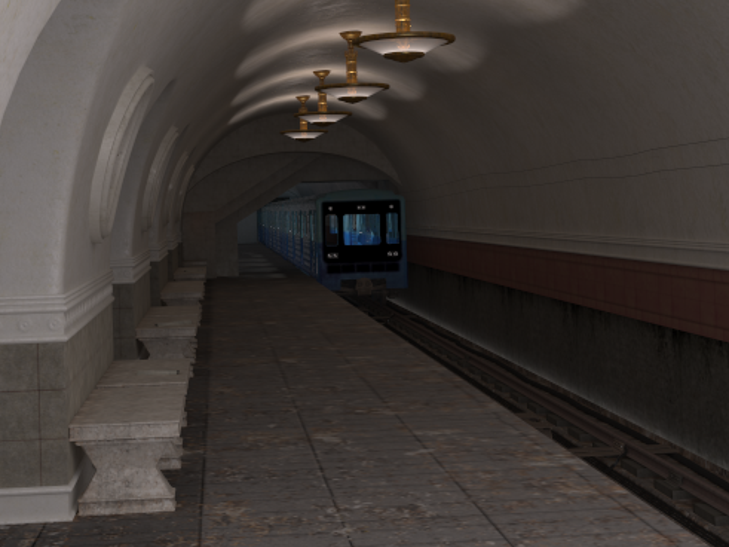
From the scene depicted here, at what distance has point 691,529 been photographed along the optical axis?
11.3m

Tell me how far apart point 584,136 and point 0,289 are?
10013mm

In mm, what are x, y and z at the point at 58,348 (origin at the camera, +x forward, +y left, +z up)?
(7188, 1671, -408)

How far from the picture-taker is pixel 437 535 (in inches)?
264

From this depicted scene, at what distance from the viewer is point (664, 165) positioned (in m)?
13.6

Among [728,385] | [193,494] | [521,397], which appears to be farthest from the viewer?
[521,397]

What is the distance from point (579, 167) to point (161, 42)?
876cm

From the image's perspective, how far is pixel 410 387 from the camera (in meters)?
12.2

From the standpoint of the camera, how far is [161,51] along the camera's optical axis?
921 centimetres

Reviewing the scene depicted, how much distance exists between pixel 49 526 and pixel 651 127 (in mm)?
8394

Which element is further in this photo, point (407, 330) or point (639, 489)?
point (407, 330)

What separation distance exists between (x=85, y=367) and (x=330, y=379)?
480cm

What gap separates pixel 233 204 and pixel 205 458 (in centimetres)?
2464

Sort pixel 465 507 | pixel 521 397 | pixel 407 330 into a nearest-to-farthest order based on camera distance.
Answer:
pixel 465 507, pixel 521 397, pixel 407 330

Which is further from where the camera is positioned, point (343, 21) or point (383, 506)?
point (343, 21)

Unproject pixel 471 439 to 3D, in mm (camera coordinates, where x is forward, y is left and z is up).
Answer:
(9407, -751, -1162)

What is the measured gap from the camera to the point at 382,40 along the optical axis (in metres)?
12.4

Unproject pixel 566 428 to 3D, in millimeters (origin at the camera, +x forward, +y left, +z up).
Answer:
(15780, -2380, -1822)

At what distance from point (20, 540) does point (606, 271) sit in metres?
10.6

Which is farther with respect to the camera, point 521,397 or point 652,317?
point 521,397

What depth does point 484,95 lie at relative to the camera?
18828 mm

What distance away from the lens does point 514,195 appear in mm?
20643

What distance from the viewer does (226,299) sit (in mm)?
25077
